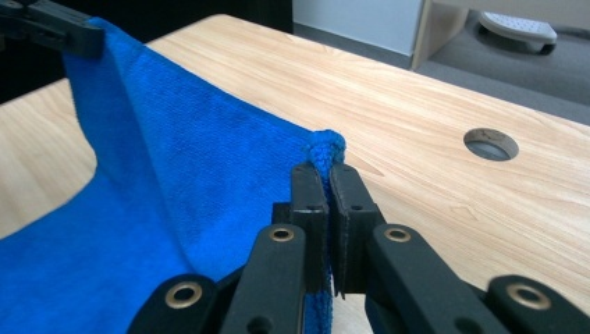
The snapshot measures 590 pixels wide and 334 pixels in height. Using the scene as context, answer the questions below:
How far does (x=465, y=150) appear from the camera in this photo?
301mm

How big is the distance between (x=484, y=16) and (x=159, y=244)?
193.8 centimetres

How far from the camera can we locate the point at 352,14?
1546mm

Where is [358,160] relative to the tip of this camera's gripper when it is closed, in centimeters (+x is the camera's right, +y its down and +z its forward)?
(5.5, -1.2, 19.1)

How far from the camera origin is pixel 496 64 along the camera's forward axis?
4.852 ft

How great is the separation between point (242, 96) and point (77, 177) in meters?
0.209

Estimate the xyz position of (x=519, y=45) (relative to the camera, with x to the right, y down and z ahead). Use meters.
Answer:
(1.186, -0.640, 1.579)

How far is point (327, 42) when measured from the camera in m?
1.754

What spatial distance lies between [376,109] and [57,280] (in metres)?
0.346

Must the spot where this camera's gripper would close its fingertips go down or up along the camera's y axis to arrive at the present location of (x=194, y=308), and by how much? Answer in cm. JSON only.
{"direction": "down", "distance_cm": 1.8}

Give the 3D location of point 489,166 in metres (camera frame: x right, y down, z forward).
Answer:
(0.185, 0.000, 0.285)

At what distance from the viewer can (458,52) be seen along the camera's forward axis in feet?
5.202

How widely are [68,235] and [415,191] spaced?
30.8cm

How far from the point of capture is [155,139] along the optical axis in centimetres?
21.0

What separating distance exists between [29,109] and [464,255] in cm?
55.4

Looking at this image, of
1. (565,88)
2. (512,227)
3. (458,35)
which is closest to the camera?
(512,227)

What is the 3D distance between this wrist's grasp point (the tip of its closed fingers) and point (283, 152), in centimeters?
4.1

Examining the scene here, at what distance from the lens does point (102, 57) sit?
0.706 ft

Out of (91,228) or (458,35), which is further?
(458,35)

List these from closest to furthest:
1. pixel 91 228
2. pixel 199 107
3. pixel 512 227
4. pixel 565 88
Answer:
pixel 199 107 < pixel 512 227 < pixel 91 228 < pixel 565 88

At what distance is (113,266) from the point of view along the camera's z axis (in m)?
0.239

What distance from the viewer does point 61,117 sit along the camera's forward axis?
399 mm

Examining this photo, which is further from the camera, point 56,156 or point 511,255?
point 56,156

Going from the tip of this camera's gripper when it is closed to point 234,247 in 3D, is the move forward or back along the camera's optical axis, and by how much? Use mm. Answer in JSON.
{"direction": "forward", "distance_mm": 89}

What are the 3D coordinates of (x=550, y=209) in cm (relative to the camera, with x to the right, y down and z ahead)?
(21.2, 3.5, 24.9)

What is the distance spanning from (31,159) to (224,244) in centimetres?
29.6
